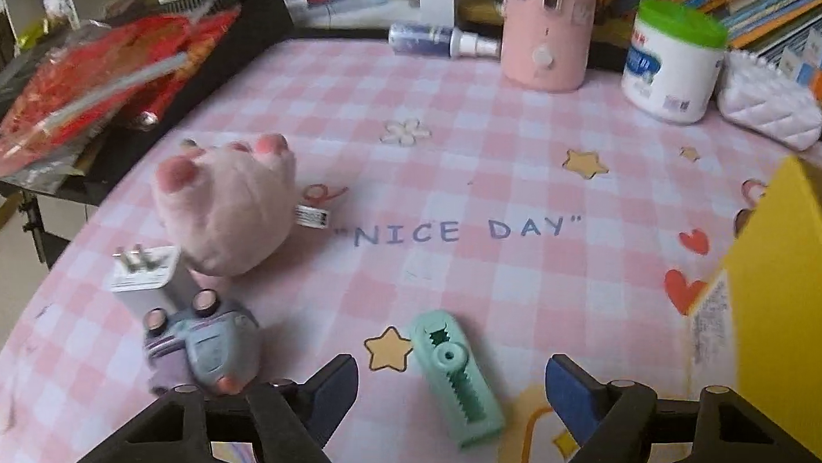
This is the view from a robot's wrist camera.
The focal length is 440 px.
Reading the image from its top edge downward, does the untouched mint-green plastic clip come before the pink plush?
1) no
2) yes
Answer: 1) no
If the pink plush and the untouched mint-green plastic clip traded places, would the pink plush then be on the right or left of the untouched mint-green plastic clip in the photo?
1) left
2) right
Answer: 2) right
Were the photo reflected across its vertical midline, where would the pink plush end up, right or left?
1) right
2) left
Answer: 1) right
